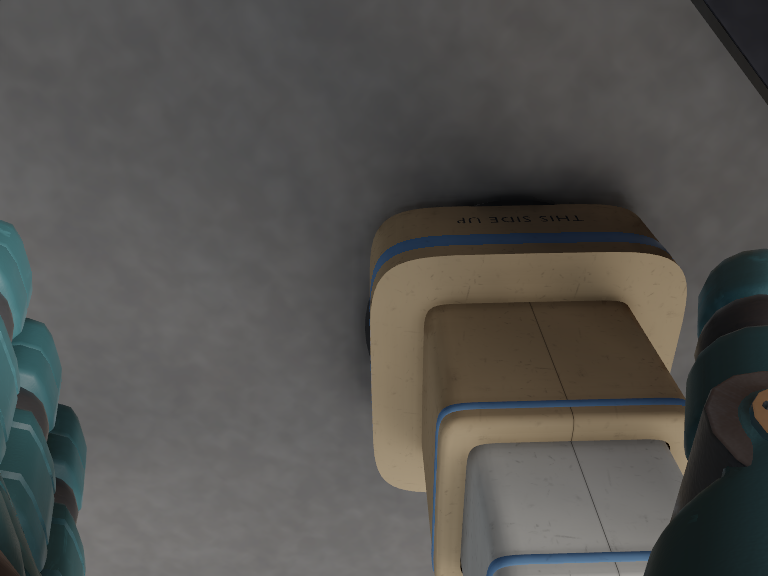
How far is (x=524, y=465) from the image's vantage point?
0.833 m

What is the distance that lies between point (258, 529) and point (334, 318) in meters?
0.628

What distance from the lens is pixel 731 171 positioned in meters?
1.190

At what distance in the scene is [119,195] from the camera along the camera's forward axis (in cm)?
119.0

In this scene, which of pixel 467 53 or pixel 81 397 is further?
pixel 81 397

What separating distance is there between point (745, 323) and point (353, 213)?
1089 millimetres

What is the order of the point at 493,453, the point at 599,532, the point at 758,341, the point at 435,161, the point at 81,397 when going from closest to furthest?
the point at 758,341
the point at 599,532
the point at 493,453
the point at 435,161
the point at 81,397

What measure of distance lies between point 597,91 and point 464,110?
0.708 feet

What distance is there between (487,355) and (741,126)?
60.8cm

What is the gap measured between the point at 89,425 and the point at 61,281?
13.90 inches

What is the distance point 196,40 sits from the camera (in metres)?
1.061

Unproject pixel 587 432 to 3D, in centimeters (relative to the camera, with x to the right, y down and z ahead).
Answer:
(25.3, 18.0, 85.9)

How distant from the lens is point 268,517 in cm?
161.1

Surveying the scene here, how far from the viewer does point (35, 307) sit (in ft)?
4.275

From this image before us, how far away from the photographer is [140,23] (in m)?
1.047

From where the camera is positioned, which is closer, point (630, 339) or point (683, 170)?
point (630, 339)

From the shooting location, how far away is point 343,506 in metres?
1.597

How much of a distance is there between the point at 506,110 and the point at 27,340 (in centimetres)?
104.6

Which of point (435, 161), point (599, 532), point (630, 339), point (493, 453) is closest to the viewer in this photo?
point (599, 532)

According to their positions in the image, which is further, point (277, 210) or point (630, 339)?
point (277, 210)

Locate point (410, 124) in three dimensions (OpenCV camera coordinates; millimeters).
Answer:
(44, -269, 1136)

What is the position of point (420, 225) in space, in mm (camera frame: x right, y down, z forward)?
(60, -103, 1138)

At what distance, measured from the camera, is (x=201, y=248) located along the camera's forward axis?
1.246 m
